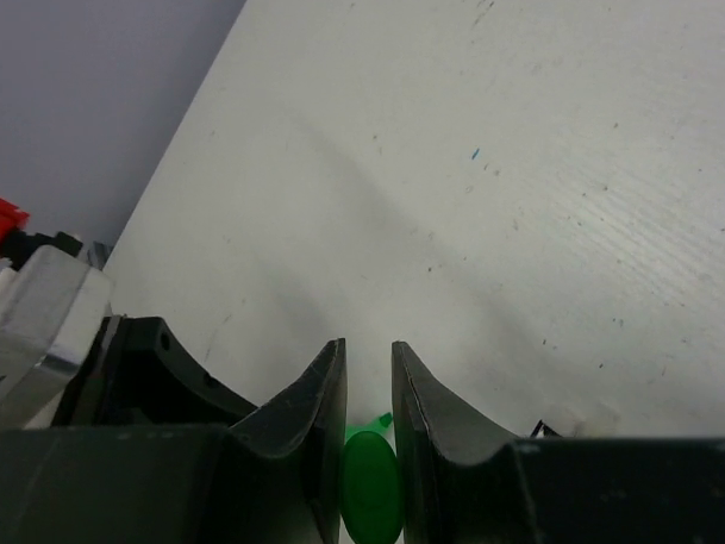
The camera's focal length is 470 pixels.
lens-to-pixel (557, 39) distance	9 inches
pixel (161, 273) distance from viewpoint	18 inches
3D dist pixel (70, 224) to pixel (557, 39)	22 inches
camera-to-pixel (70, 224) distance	22 inches
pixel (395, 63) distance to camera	12 inches
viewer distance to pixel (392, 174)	11 inches
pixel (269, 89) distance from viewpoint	16 inches
